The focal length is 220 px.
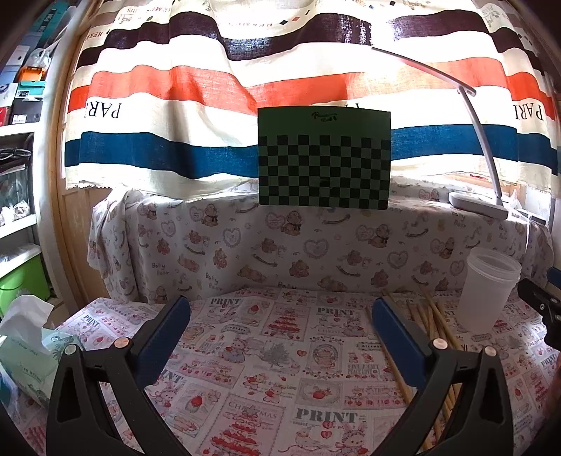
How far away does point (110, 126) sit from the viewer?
29.8cm

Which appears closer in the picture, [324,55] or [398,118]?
[324,55]

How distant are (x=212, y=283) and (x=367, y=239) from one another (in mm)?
265

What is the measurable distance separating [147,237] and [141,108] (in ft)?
0.799

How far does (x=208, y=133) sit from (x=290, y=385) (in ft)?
1.173

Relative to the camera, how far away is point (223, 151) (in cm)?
32.6

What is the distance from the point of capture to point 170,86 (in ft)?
0.914

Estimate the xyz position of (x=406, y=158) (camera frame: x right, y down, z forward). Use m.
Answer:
(0.253, -0.151, 0.353)

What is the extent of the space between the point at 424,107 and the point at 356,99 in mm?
145

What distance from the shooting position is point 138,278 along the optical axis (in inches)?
15.67

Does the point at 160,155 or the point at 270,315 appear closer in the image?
the point at 270,315

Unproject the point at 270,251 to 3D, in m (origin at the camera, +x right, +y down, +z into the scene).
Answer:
(-0.013, 0.027, 0.331)

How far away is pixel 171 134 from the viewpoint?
31.7 cm

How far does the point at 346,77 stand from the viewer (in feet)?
1.073

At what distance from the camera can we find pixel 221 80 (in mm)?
273

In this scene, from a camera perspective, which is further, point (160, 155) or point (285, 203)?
point (160, 155)

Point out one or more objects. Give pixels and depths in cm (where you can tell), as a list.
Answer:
- chopsticks [431, 326]: 22.4 cm
- tissue pack [27, 354]
- cup [488, 291]

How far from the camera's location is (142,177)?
12.55 inches
